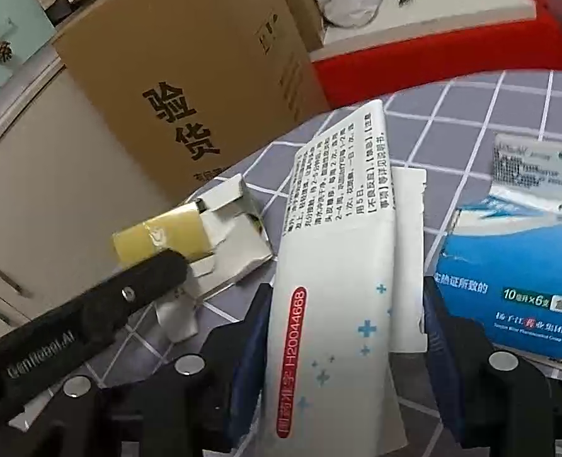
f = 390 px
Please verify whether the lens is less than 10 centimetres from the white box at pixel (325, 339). yes
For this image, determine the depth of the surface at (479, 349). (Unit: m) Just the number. 0.077
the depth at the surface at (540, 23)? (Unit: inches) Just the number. 30.3
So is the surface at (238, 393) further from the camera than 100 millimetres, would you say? no
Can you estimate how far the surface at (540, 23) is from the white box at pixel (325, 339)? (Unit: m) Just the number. 1.124
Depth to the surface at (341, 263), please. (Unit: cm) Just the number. 9.0
